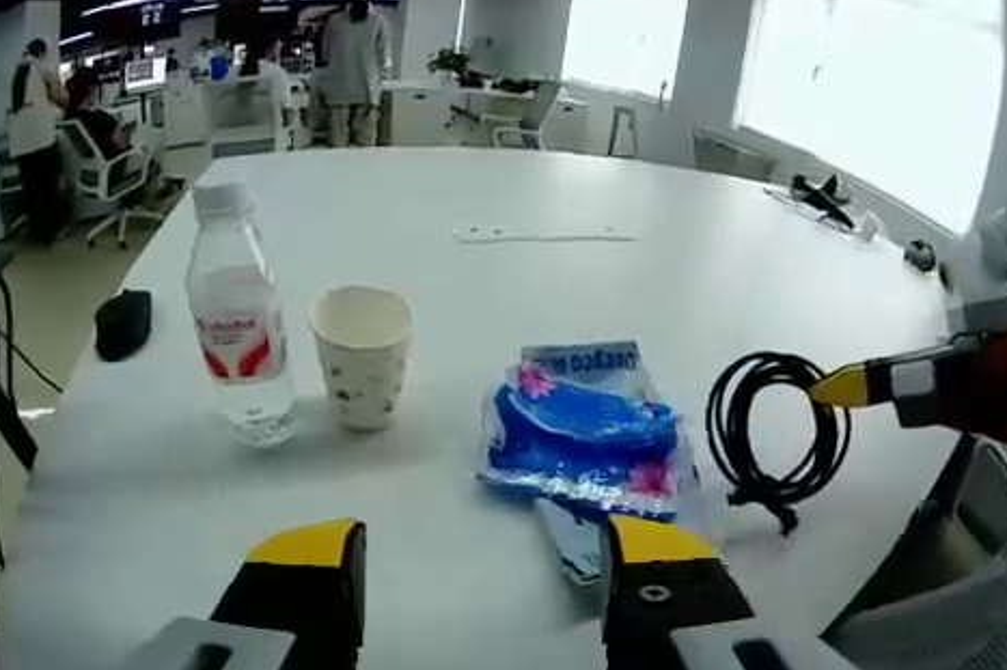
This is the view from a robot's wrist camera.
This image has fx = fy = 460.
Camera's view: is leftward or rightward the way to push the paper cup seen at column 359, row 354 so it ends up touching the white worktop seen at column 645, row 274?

rightward

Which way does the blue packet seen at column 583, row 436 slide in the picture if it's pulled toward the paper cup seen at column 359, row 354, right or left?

left

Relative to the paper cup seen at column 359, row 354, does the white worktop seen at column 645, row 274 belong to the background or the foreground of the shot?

the background

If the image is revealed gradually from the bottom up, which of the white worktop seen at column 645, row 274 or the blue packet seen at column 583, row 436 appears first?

the blue packet

